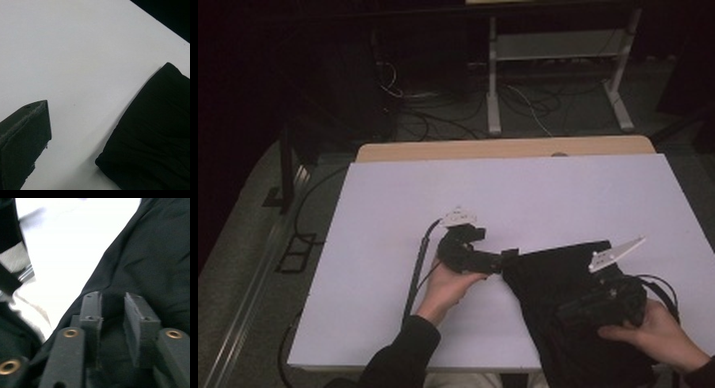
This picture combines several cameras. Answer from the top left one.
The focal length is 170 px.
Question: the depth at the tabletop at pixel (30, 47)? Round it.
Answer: ~23 centimeters

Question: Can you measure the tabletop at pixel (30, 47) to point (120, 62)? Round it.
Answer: ~12 centimeters

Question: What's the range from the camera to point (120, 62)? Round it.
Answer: ~26 centimeters

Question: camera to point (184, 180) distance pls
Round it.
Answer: ~15 centimeters

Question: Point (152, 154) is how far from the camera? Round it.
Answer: ~16 centimeters

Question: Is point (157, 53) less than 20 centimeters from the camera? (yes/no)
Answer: No

